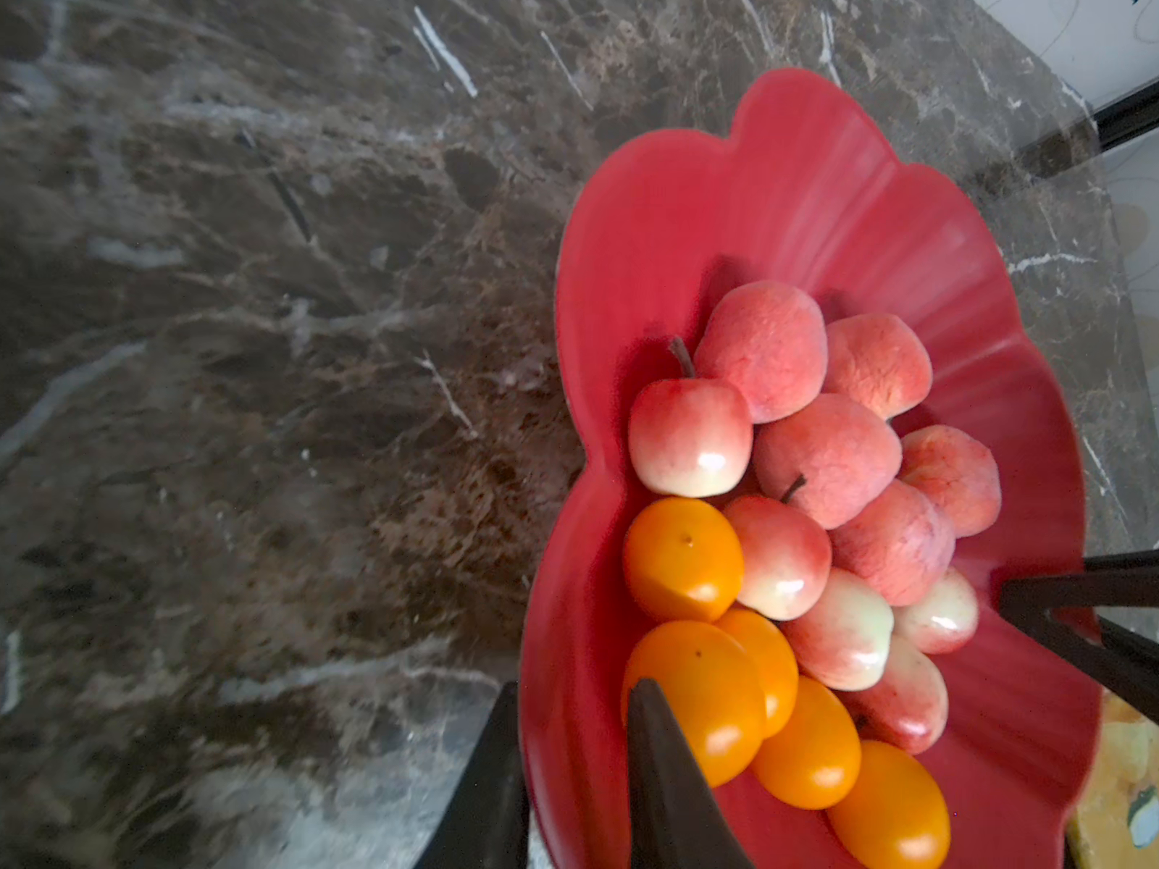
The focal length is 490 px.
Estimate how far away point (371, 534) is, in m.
0.118
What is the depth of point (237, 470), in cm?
10.6
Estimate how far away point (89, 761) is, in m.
0.090
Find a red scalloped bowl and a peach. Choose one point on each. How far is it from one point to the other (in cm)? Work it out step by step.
Red scalloped bowl: at (795, 200), depth: about 16.2 cm
Peach: at (760, 348), depth: about 14.1 cm
Difference across the image: about 5.3 cm
Depth difference = 16.2 - 14.1 = 2.1 cm
Straight-line distance = sqrt(difference across the image^2 + depth difference^2) = sqrt(5.3^2 + 2.1^2) = 5.7 cm
